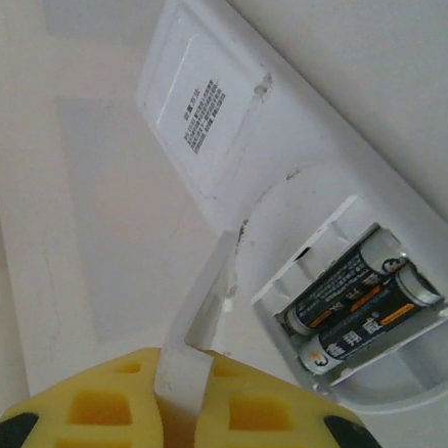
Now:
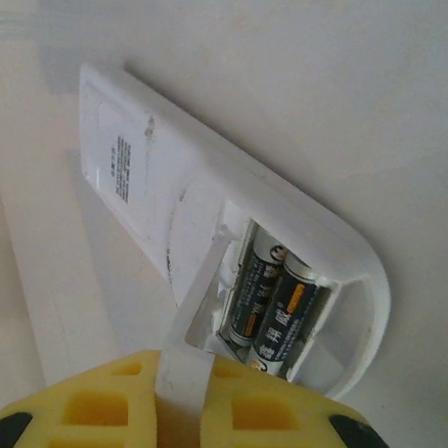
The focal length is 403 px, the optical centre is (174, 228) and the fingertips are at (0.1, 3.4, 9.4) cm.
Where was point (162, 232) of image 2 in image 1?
[239, 198]
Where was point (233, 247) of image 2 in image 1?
[337, 243]
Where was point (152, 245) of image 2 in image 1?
[218, 207]
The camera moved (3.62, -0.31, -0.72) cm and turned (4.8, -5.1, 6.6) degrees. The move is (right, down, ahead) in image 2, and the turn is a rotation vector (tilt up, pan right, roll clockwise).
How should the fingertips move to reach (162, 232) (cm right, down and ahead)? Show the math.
Match in image 1: (239, 198)
Lens distortion: small
Without the rotation = (239, 198) rotated by (-4.8, 5.1, -6.6) degrees = (274, 222)
Shift in x = 274 - 162 = 112 px
Pixels from centre = 274 - 174 = 100 px
Depth = (focal length · move right - pixels from centre · move ahead) / shift = (403 · 3.62 - 100 · (-0.72)) / 112 = (1458.86 - (-72)) / 112 = 1530.86 / 112 = 13.7 cm
Right of the camera = (x - centre x) · depth / focal length = (162 - 174) · 13.7 / 403 = -0.4 cm
Down from the camera = (y - centre y) · depth / focal length = (232 - 228) · 13.7 / 403 = 0.1 cm
From the fingertips = (right, down, depth) - fingertips = (-0.4, 0.1, 13.7) - (0.1, 3.4, 9.4) = (-0.5, -3.3, 4.3) cm
Would closing now pinch that exact spot? no
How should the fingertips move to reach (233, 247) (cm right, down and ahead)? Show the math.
Match in image 1: (337, 243)
Lens distortion: small
Without the rotation = (337, 243) rotated by (-4.8, 5.1, -6.6) degrees = (384, 256)
Shift in x = 384 - 233 = 151 px
Pixels from centre = 384 - 174 = 210 px
Depth = (focal length · move right - pixels from centre · move ahead) / shift = (403 · 3.62 - 210 · (-0.72)) / 151 = (1458.86 - (-151.2)) / 151 = 1610.06 / 151 = 10.7 cm
Right of the camera = (x - centre x) · depth / focal length = (233 - 174) · 10.7 / 403 = 1.6 cm
Down from the camera = (y - centre y) · depth / focal length = (247 - 228) · 10.7 / 403 = 0.5 cm
From the fingertips = (right, down, depth) - fingertips = (1.6, 0.5, 10.7) - (0.1, 3.4, 9.4) = (1.5, -2.9, 1.3) cm
Would closing now pinch that exact spot? no
